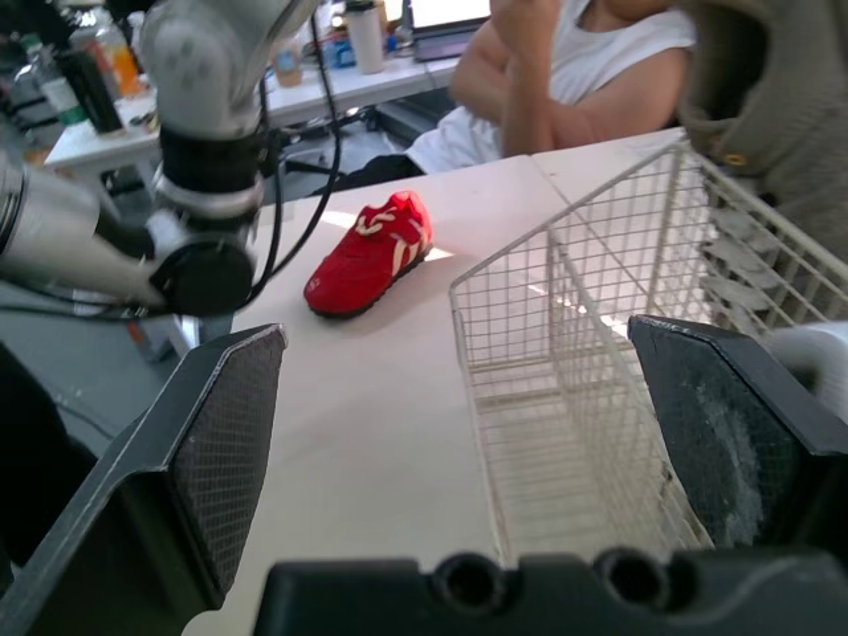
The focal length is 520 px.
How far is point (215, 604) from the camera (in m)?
0.069
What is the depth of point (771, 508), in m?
0.062
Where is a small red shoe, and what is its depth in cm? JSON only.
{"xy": [390, 239], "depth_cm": 50.4}
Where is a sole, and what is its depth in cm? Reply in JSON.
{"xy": [422, 257], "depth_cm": 54.2}
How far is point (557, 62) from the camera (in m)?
0.924
